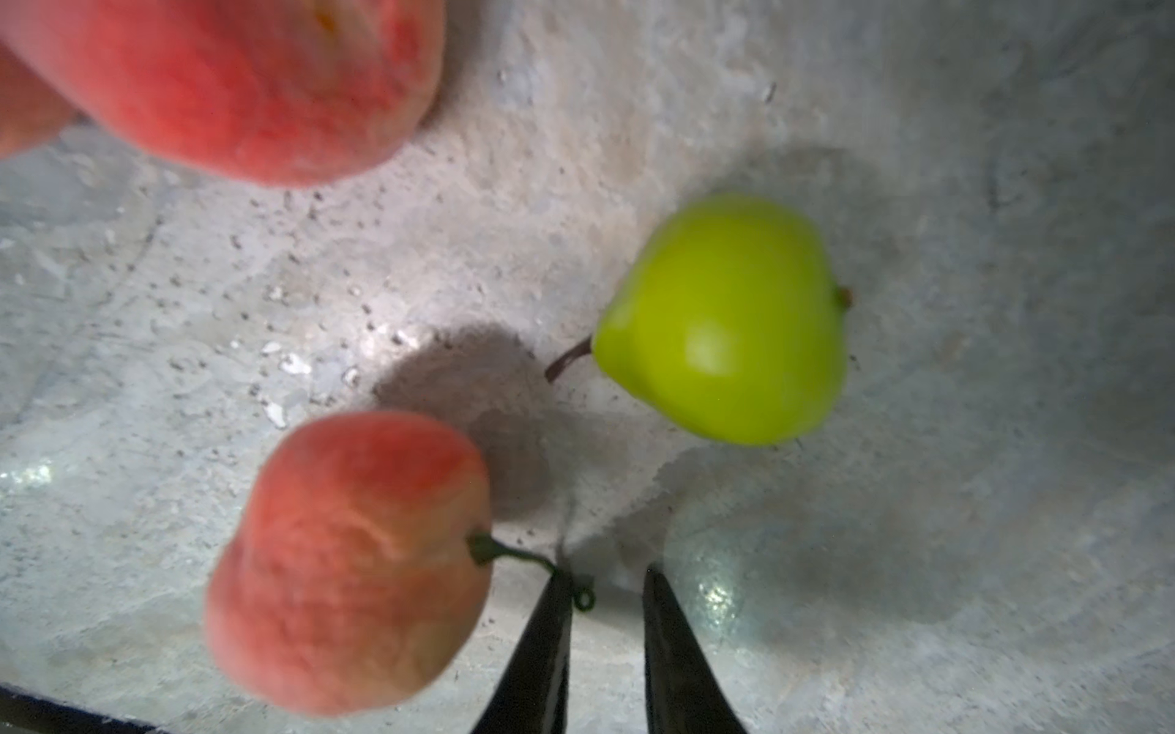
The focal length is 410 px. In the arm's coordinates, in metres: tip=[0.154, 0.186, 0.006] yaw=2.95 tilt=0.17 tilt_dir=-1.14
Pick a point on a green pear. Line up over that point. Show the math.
Green pear: at (724, 318)
Spot straight below the gripper: (600, 589)
Error right in the image ≈ 0.017 m
Error up in the image ≈ 0.068 m
Image right, in the arm's axes = (cos(yaw), sin(yaw)) = (cos(2.95), sin(2.95)) = (-0.982, 0.190)
Image up, in the arm's axes = (-sin(yaw), cos(yaw)) = (-0.190, -0.982)
Move = error right * image right + error up * image up = 0.017 * (-0.982, 0.190) + 0.068 * (-0.190, -0.982) = (-0.030, -0.064) m
New position = tip + move = (0.154, 0.186) + (-0.030, -0.064) = (0.124, 0.122) m
Distance to move = sqrt((-0.030)^2 + (-0.064)^2) = 0.071 m
Lined up before the move (within 0.02 m)? 0.071 >= 0.02, so no
